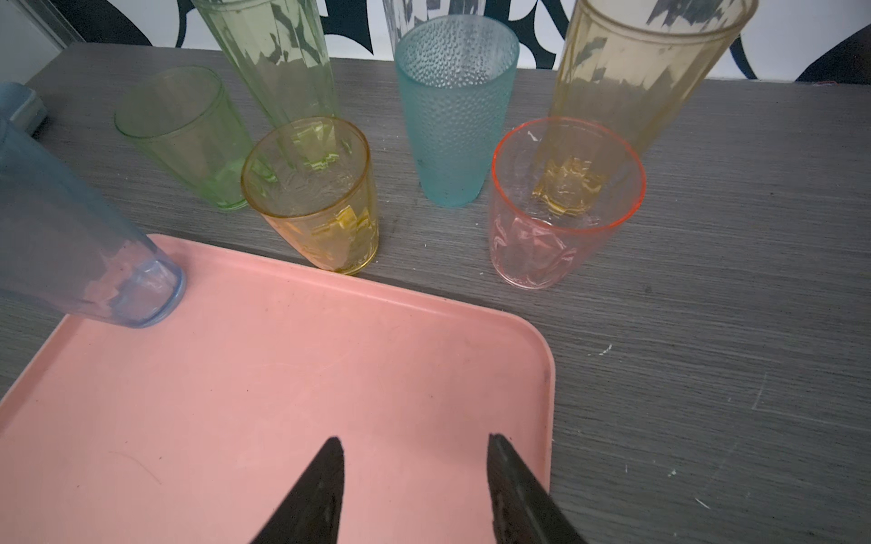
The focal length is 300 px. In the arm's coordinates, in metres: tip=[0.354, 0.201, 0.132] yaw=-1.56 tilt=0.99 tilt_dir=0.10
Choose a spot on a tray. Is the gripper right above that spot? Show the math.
Tray: pixel (235, 400)
Spot straight below the gripper: (437, 454)
Offset right in the image ≈ -0.144 m
Offset up in the image ≈ 0.033 m
Image right, in the arm's axes = (cos(yaw), sin(yaw)) = (cos(-1.56), sin(-1.56)) = (0.011, -1.000)
Image up, in the arm's axes = (-sin(yaw), cos(yaw)) = (1.000, 0.011)
Move = offset right × image right + offset up × image up = -0.144 × (0.011, -1.000) + 0.033 × (1.000, 0.011) = (0.031, 0.144) m
New position = tip + move = (0.354, 0.201) + (0.031, 0.144) = (0.385, 0.345) m
Distance to move = √(0.031² + 0.144²) = 0.147 m
Lined up (within 0.02 m)? 0.147 ≥ 0.02, so no
